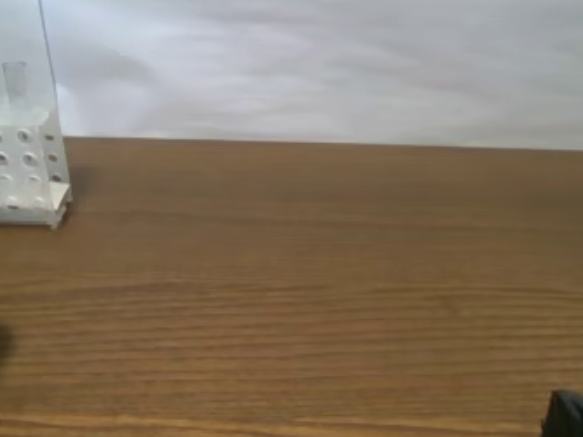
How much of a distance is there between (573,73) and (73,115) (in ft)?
1.743

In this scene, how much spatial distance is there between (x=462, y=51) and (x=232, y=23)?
0.235 meters

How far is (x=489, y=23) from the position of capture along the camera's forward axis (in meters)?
0.585

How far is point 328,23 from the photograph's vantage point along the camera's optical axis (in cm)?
57.6

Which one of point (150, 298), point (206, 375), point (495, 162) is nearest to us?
point (206, 375)

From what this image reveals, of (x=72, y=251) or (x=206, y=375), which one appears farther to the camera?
(x=72, y=251)

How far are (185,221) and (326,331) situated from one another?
17.0 cm

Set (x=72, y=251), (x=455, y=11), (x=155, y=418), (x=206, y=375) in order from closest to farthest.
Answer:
(x=155, y=418)
(x=206, y=375)
(x=72, y=251)
(x=455, y=11)

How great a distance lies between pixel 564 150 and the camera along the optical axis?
655mm

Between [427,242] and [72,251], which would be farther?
[427,242]

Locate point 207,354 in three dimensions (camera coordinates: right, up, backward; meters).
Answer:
(-0.052, -0.084, -0.344)

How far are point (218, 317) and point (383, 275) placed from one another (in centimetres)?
13.0

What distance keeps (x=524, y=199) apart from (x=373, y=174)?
0.144 metres

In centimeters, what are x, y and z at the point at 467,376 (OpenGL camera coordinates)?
(10.6, -9.6, -34.2)

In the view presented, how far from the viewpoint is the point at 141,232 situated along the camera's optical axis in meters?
0.459

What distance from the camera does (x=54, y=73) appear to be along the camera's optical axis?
22.99 inches

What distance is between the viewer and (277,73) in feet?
1.967

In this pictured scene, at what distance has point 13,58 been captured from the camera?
574mm

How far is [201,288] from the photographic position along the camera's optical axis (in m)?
0.400

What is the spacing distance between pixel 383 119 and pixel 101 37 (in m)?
0.305

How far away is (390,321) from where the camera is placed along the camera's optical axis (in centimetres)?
38.3

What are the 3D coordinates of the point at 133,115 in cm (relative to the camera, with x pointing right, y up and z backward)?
(-17.2, 11.0, -61.3)

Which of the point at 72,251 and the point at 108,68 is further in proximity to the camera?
the point at 108,68
